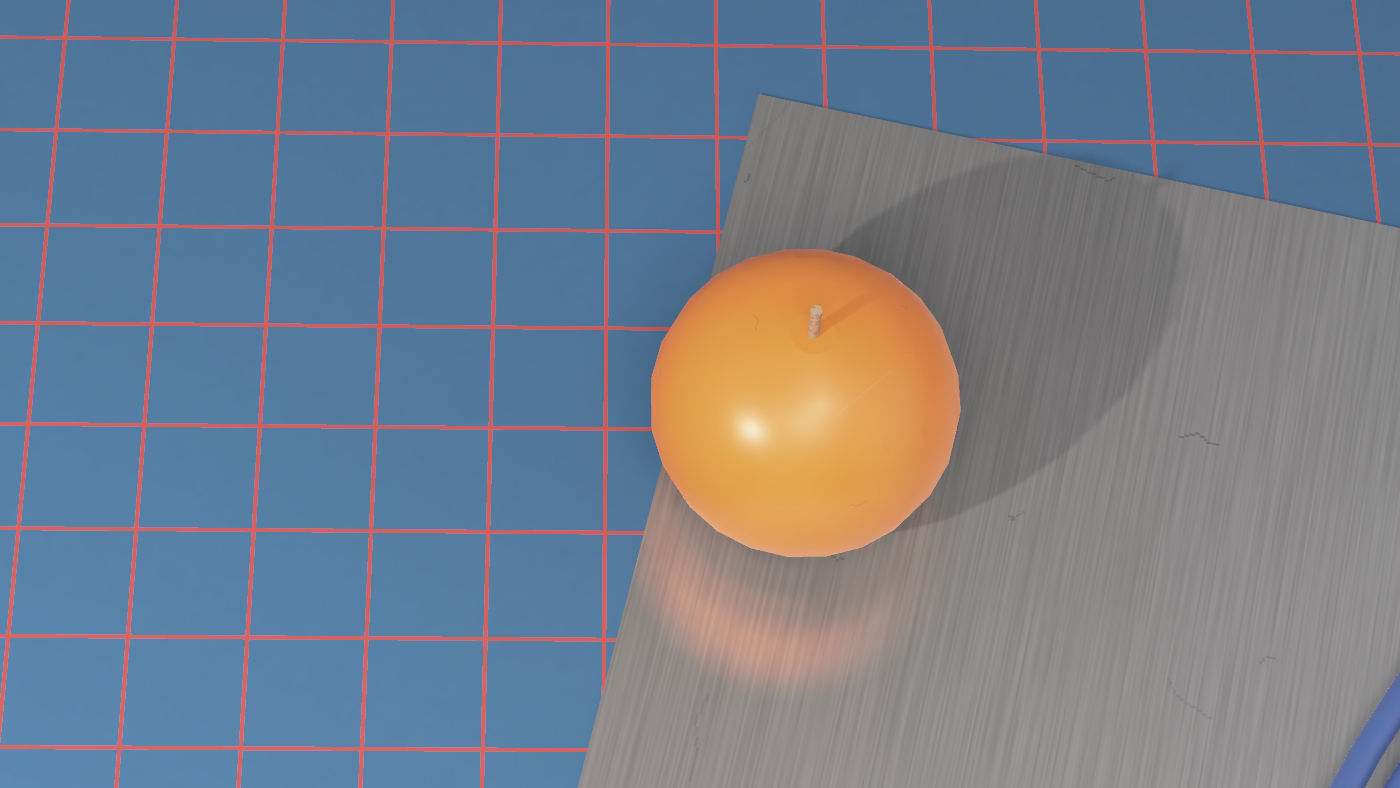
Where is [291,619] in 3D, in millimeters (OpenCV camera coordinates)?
(-90, 50, 753)

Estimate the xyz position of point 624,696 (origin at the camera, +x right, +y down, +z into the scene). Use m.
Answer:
(-0.016, 0.066, 0.746)

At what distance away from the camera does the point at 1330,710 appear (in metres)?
0.750

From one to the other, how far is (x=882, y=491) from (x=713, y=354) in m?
0.046

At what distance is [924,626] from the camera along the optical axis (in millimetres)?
756

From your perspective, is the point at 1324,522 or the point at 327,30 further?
the point at 327,30

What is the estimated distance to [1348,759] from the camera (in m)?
0.738

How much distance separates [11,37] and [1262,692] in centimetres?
33.3

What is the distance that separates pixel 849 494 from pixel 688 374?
0.139 feet

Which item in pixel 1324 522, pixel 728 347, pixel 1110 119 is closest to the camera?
pixel 728 347

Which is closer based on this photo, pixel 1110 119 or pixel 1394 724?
pixel 1394 724

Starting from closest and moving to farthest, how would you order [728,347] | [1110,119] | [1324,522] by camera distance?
1. [728,347]
2. [1324,522]
3. [1110,119]

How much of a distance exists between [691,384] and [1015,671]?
9.9 centimetres

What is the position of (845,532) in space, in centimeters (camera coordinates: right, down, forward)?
(3.1, 2.9, 72.9)

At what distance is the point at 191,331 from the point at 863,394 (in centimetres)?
16.7

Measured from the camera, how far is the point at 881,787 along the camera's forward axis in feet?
2.421

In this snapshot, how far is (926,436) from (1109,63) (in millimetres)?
145

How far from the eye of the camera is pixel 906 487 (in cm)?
72.7

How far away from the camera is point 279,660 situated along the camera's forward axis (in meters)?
0.748

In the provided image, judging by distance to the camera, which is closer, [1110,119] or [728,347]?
[728,347]

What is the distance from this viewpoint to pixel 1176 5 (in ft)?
2.743

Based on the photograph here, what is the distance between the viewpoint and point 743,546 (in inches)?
30.06

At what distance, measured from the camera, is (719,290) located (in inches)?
28.84
